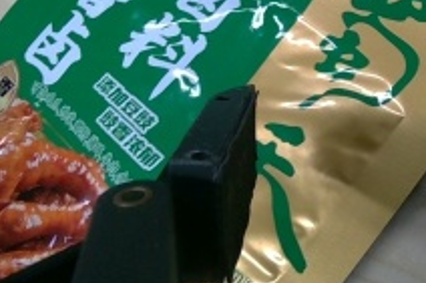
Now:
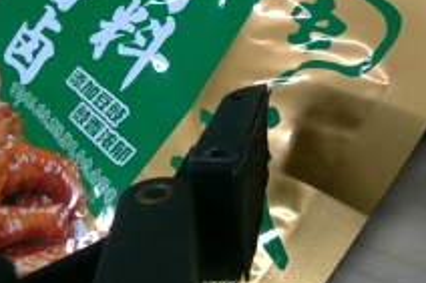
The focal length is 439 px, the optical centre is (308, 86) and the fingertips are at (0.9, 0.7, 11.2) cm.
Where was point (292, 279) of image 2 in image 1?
out of view
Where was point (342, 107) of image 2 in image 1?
[362, 132]
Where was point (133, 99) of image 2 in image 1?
[162, 108]
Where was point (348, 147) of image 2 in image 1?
[366, 167]
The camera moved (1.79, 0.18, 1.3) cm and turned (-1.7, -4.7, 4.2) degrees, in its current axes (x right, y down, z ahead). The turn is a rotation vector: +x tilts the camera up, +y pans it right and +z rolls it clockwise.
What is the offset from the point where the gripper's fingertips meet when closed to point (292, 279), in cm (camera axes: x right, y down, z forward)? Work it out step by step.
Match in image 1: out of view, so can't triangulate
Depth ≈ 11.5 cm
Right of the camera = (x − centre x) × depth / focal length = (292 − 308) × 11.5 / 439 = -0.4 cm
Down from the camera = (y − centre y) × depth / focal length = (279 − 86) × 11.5 / 439 = 5.1 cm
Offset = (right, down, depth) − fingertips = (-0.4, 5.1, 11.5) − (0.9, 0.7, 11.2) = (-1.3, 4.4, 0.3) cm
Would closing now pinch that exact spot? no
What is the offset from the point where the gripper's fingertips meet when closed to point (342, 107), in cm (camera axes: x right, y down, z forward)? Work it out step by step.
Match in image 1: (362, 132)
Lens distortion: small
With the camera's turn undone = (362, 132) rotated by (1.7, 4.7, -4.2) degrees = (402, 114)
Parallax in x = 402 − 342 = 60 px
Pixels from centre = 402 − 308 = 94 px
Depth = (focal length × move right − pixels from centre × move ahead) / parallax = (439 × 1.79 − 94 × 1.3) / 60 = (785.81 − 122.2) / 60 = 663.61 / 60 = 11.1 cm
Right of the camera = (x − centre x) × depth / focal length = (342 − 308) × 11.1 / 439 = 0.9 cm
Down from the camera = (y − centre y) × depth / focal length = (107 − 86) × 11.1 / 439 = 0.5 cm
Offset = (right, down, depth) − fingertips = (0.9, 0.5, 11.1) − (0.9, 0.7, 11.2) = (0.0, -0.2, -0.1) cm
Would closing now pinch that exact spot? yes
